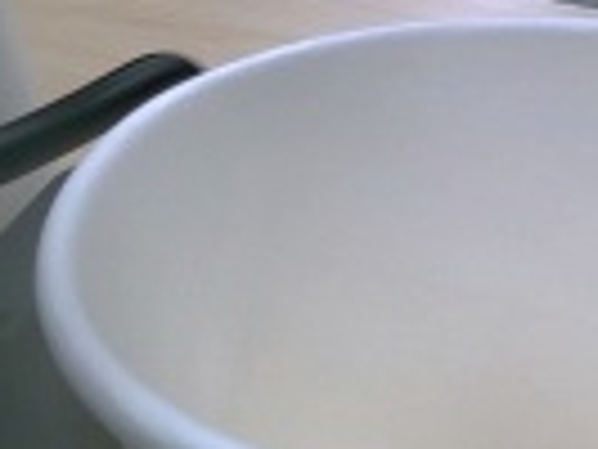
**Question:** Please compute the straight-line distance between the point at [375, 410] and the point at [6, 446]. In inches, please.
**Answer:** 1.7 inches

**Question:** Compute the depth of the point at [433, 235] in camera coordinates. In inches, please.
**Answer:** 3.9 inches

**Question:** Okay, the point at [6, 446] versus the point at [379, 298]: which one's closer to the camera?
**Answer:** the point at [6, 446]

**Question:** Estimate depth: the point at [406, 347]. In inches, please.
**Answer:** 4.0 inches

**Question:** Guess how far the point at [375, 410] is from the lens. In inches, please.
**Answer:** 4.1 inches

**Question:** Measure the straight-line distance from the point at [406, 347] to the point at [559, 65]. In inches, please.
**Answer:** 1.3 inches

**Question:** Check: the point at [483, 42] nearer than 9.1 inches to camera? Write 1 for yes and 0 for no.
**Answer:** 1

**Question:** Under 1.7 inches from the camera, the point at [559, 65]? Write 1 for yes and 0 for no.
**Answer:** 0

